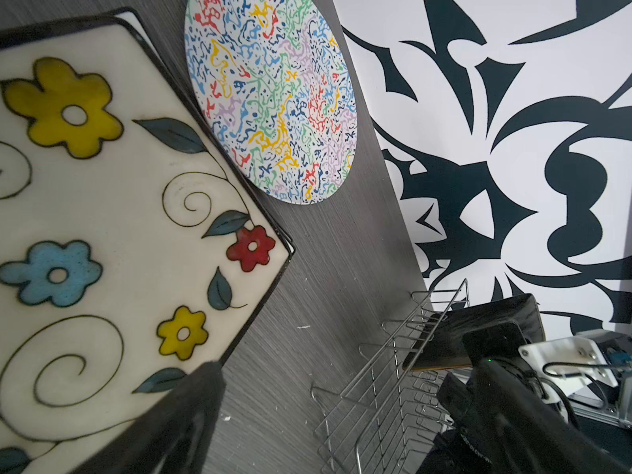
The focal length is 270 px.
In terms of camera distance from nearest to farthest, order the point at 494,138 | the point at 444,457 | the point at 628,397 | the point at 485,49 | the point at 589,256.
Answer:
the point at 444,457 → the point at 485,49 → the point at 494,138 → the point at 589,256 → the point at 628,397

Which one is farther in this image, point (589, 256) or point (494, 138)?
point (589, 256)

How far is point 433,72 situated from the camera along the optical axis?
412 millimetres

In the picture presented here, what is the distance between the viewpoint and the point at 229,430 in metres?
0.276

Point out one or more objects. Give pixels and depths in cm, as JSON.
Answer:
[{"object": "round squiggle plate", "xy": [273, 98], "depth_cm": 30.7}, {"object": "flowered square plate", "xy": [100, 225], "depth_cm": 17.8}]

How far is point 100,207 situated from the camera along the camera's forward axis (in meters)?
0.178

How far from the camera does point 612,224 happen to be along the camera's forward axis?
40.1 centimetres

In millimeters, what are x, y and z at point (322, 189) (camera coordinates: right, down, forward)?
(11, -61, 362)

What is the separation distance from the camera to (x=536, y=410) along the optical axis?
0.064 metres

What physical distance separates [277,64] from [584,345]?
43.0 centimetres

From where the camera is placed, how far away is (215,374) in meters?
0.099

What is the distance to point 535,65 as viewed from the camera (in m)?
0.338

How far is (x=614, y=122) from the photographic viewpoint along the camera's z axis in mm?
326

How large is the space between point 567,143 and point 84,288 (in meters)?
0.589

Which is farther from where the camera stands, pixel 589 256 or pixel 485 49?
pixel 589 256

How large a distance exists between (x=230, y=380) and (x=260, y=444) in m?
0.084

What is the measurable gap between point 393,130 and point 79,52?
1.509 ft

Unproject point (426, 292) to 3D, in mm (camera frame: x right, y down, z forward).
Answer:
(290, 135, 667)
